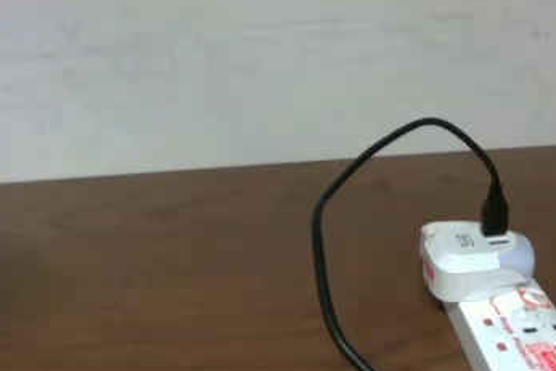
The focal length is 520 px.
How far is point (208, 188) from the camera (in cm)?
57.8
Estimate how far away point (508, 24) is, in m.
0.562
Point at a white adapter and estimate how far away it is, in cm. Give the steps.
Position in the image: (478, 265)
Endpoints: (423, 261), (534, 261)
Size in pixels = 534 − 423 = 111 px
Actual size ≈ 7.2 cm
Depth = focal length × actual size / size in pixels = 520 × 7.2 / 111 = 33.7 cm
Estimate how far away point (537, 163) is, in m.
0.594
